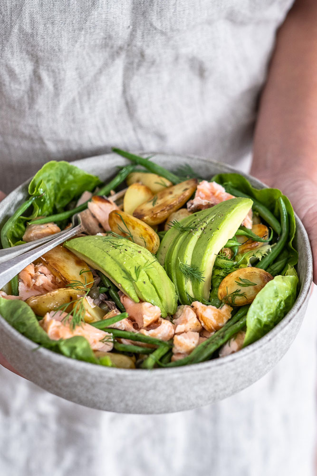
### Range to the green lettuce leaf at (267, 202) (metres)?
Around 0.488 m.

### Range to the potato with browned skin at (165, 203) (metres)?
Around 0.475 m.

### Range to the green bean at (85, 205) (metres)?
Around 0.493 m.

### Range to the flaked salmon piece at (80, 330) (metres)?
Around 0.381 m.

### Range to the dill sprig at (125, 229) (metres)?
Around 0.456 m.

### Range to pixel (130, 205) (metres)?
Around 0.488 m.

